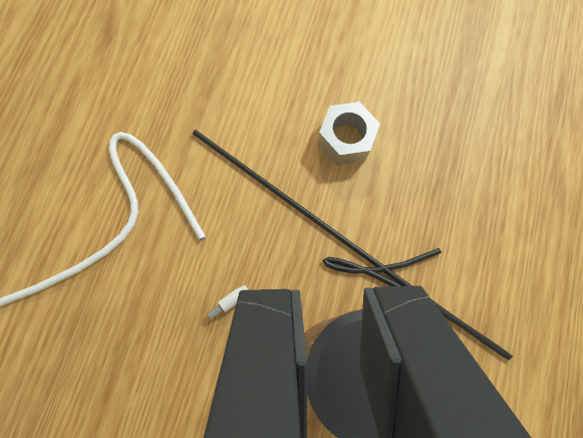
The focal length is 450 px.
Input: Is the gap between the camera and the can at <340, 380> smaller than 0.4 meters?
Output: yep
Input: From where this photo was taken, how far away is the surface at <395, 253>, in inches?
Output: In this image, the depth of the surface at <395, 253> is roughly 12.8 inches.
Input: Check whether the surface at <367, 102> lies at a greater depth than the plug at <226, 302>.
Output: yep
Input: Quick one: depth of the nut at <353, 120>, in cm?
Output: The camera sees the nut at <353, 120> at a depth of 33.9 centimeters.
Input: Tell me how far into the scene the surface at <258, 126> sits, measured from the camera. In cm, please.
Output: Looking through the camera, the surface at <258, 126> is about 34.7 centimeters away.
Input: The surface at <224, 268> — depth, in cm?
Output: The camera is separated from the surface at <224, 268> by 31.9 centimeters.
